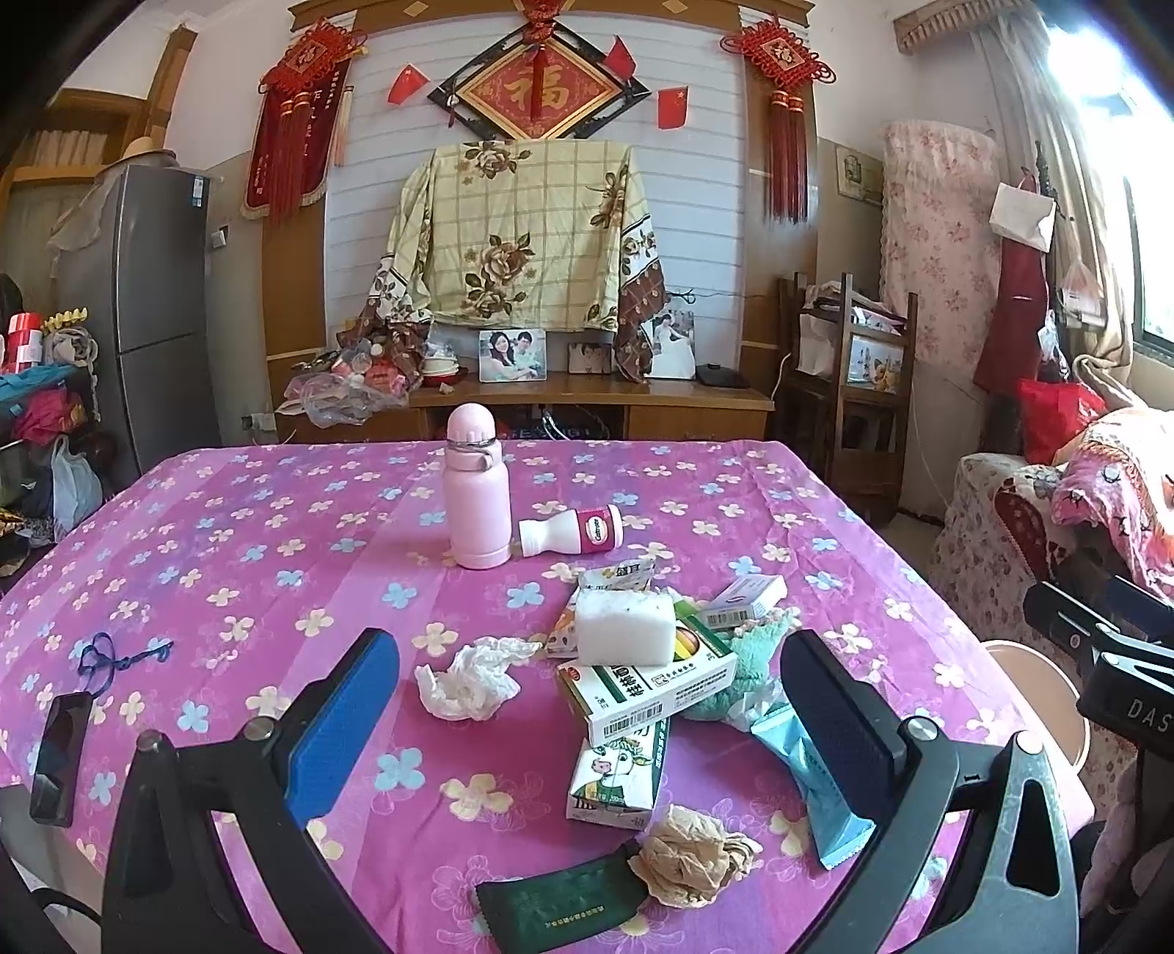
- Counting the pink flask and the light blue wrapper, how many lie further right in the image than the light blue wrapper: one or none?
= none
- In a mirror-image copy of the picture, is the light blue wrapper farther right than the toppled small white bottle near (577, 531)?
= no
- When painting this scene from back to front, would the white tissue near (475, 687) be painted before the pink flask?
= no
